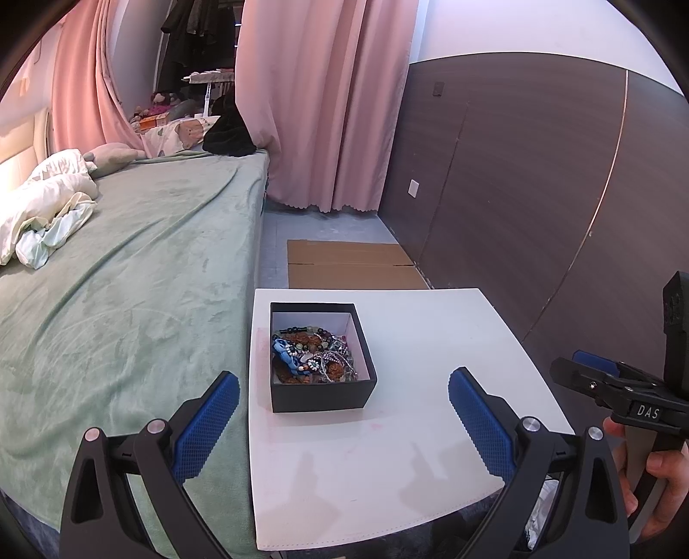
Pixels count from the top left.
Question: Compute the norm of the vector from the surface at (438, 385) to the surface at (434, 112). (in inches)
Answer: ~54.7 inches

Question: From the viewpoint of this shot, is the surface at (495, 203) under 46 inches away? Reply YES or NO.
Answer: YES

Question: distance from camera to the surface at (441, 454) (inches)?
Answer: ~9.7 inches

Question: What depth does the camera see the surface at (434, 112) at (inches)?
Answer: ~43.5 inches

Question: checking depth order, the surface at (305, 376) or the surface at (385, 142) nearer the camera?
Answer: The surface at (305, 376)

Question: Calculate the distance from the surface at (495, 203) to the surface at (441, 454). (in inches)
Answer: ~36.0 inches

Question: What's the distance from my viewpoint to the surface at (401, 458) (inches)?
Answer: ~9.5 inches

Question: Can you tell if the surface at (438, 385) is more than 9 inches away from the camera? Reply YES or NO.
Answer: YES

